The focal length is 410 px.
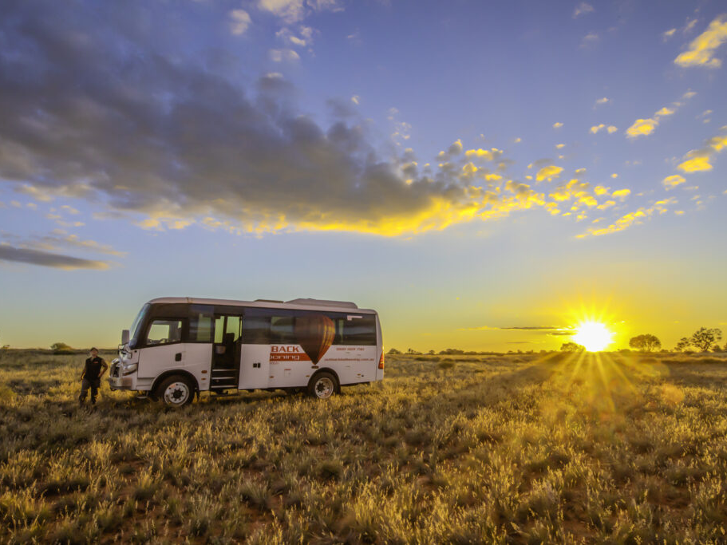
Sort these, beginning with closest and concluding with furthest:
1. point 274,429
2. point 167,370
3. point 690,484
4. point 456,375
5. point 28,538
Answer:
point 28,538, point 690,484, point 274,429, point 167,370, point 456,375

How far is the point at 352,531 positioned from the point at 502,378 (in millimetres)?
21685

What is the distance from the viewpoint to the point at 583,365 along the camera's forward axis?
41.7m

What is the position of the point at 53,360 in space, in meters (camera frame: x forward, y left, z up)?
(34.75, 25.62, -7.37)

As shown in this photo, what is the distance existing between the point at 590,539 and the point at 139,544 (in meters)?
5.68

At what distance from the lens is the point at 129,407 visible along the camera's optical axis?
1355cm

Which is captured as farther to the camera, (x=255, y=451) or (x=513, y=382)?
(x=513, y=382)

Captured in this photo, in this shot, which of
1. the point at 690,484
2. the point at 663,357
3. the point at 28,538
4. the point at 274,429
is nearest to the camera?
the point at 28,538

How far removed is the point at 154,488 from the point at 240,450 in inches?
85.3

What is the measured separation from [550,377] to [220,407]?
21408 mm

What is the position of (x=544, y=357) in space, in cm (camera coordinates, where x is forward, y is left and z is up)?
(6146, -2735, -1306)

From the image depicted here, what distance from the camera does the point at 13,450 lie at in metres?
8.18

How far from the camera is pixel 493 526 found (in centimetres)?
522

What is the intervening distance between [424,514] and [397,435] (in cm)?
435

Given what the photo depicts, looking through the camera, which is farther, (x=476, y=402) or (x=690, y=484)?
(x=476, y=402)

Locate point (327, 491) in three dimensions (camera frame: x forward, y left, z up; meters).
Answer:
(6.71, 0.58, -3.59)

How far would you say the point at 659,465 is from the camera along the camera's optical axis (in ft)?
25.1

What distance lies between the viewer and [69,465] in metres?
7.49

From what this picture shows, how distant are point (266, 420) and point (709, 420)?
12254 mm

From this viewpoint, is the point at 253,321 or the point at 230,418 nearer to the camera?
the point at 230,418

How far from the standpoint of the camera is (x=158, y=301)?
1340 cm

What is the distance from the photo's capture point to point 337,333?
16.5 meters

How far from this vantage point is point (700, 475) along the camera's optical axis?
710 centimetres
